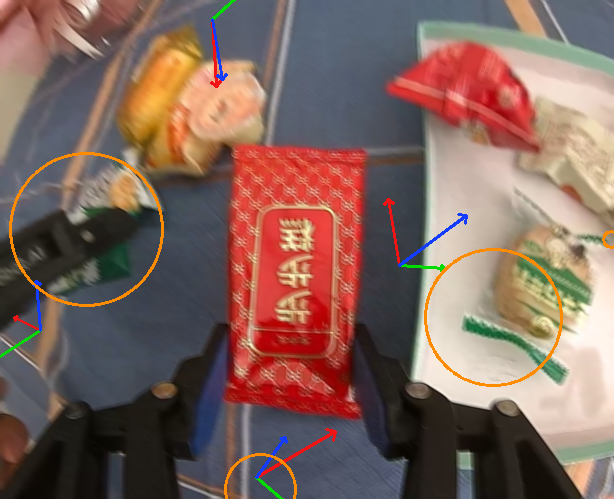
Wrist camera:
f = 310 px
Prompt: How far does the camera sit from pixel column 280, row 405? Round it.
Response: Around 4 inches

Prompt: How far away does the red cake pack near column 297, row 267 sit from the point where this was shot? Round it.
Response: Around 5 inches

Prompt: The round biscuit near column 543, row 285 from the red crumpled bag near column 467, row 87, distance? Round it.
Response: Around 3 inches

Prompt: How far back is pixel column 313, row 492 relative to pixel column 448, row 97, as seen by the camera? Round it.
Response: Around 1 inch

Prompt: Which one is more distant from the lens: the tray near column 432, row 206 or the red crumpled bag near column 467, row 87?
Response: The tray

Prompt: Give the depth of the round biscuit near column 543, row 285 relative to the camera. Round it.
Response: Around 4 inches

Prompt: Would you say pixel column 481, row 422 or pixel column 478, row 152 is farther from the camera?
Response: Pixel column 478, row 152

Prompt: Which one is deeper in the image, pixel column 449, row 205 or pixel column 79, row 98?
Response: Pixel column 79, row 98

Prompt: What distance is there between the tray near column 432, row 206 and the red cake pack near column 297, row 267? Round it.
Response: Around 3 inches

